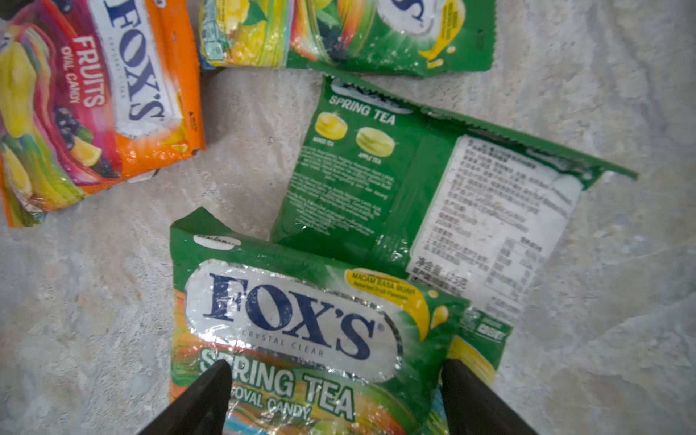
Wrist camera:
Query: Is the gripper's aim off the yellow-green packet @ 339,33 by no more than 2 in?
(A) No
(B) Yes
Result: A
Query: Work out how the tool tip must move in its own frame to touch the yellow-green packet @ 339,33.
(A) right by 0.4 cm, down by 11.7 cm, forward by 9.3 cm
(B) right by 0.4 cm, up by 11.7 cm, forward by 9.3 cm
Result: B
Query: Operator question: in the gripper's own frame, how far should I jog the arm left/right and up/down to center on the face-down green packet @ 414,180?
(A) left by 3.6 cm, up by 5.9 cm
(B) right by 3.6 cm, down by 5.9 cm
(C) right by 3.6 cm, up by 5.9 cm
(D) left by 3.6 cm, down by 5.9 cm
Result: C
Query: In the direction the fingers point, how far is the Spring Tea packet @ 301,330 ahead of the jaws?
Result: 0.6 cm
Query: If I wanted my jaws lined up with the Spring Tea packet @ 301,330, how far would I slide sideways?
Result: left by 1.2 cm
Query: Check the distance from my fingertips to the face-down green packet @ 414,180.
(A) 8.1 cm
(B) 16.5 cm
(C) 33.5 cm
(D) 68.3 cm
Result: A
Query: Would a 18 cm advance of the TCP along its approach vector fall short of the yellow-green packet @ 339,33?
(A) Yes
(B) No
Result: B
